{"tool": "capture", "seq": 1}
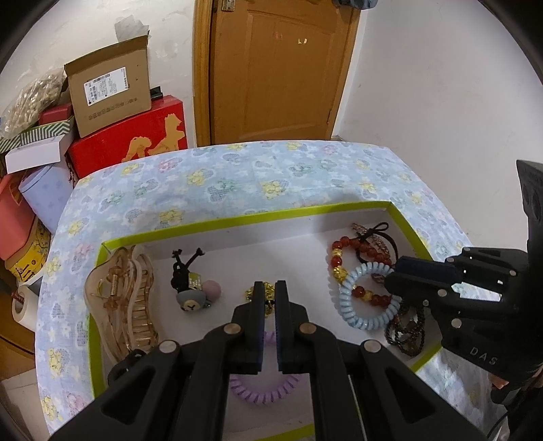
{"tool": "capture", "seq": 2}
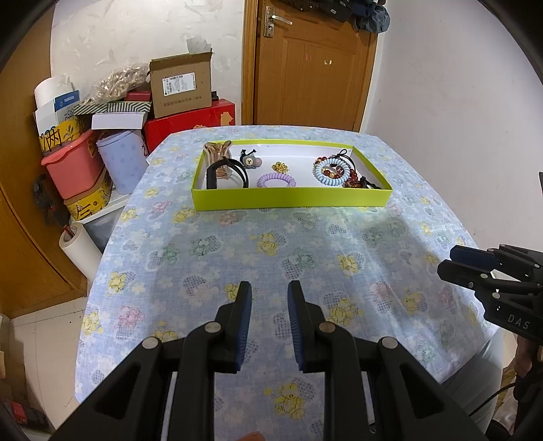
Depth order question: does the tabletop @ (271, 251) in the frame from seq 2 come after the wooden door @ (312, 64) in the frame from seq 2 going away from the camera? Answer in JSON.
{"result": false}

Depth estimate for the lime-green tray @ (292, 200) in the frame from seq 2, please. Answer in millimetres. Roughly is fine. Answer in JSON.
{"result_mm": 262}

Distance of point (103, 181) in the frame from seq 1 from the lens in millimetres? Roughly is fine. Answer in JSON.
{"result_mm": 224}

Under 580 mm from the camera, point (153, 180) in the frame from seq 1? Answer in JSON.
{"result": true}

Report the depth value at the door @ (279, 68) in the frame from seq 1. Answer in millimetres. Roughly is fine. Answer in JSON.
{"result_mm": 763}

